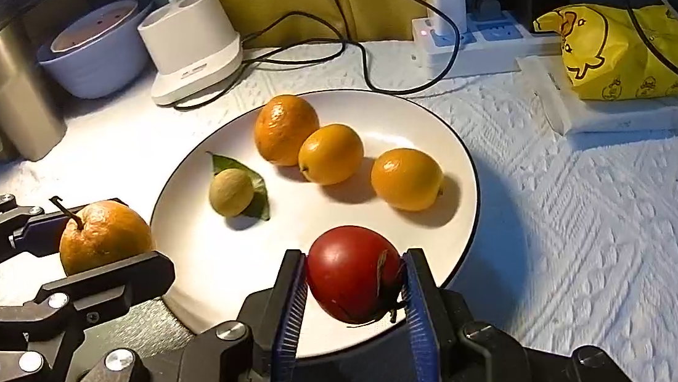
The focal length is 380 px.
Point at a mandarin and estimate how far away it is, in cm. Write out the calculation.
Location: (286, 129)
Opposite edges: (266, 160), (302, 97)
Apparent span = √((302 - 266)² + (160 - 97)²) = 73 px
Physical span ≈ 4.3 cm
Distance = focal length × physical span / apparent span = 380 × 4.3 / 73 = 22.4 cm
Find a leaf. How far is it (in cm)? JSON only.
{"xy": [259, 194], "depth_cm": 22.6}
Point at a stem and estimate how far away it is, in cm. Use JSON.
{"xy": [74, 216], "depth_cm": 12.1}
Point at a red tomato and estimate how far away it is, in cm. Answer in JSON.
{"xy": [354, 273], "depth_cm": 10.5}
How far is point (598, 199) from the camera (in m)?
0.18
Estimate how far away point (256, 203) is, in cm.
22.1
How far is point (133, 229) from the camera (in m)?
0.13
